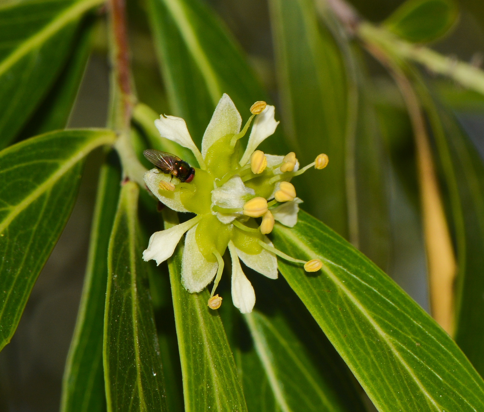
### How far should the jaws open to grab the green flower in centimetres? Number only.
1.4

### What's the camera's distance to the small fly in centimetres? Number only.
4.9

